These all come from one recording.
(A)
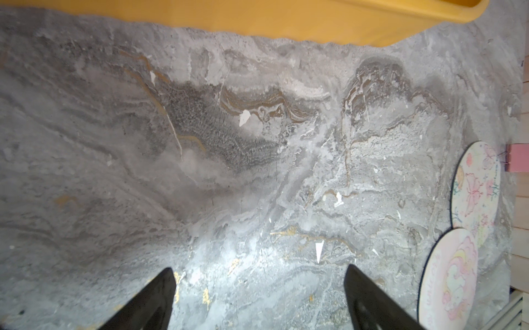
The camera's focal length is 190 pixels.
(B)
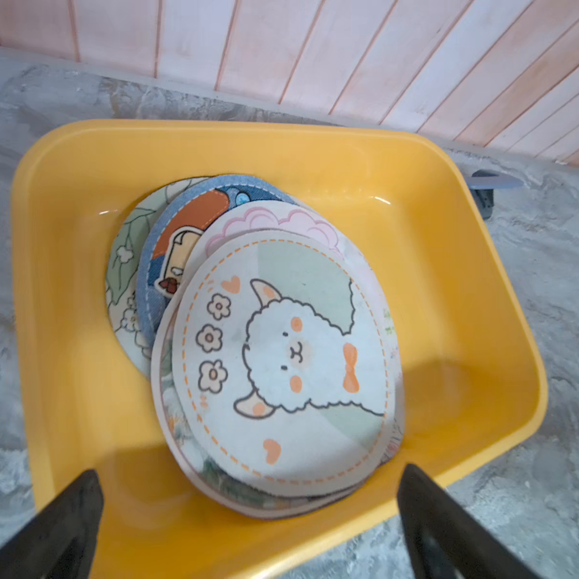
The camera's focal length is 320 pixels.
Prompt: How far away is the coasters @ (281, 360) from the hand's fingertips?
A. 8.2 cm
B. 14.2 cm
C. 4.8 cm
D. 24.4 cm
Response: B

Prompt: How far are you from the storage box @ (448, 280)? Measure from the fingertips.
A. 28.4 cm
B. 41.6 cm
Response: A

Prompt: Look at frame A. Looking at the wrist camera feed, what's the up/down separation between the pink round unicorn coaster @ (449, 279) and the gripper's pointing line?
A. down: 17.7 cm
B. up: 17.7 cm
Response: A

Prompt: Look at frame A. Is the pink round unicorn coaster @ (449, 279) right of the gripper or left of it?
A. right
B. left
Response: A

